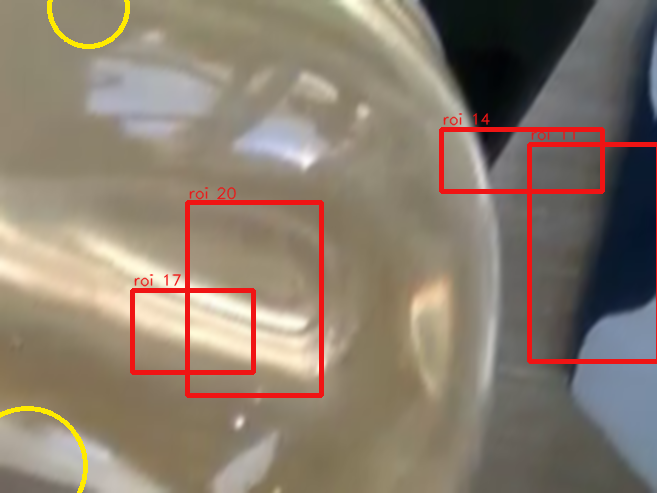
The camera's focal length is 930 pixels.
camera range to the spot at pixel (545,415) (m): 0.262
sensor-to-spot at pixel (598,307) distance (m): 0.235
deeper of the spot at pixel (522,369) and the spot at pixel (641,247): spot at pixel (522,369)
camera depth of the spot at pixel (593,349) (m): 0.237
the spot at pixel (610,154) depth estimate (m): 0.234
